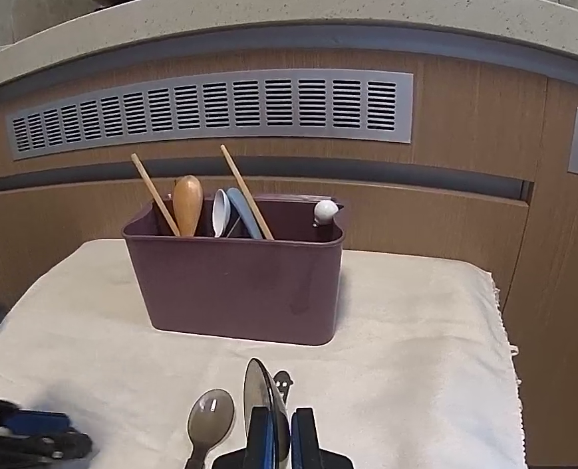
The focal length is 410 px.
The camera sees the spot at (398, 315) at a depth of 382 mm.
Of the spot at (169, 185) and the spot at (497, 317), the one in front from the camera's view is the spot at (497, 317).
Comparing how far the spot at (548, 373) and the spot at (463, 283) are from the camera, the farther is the spot at (548, 373).
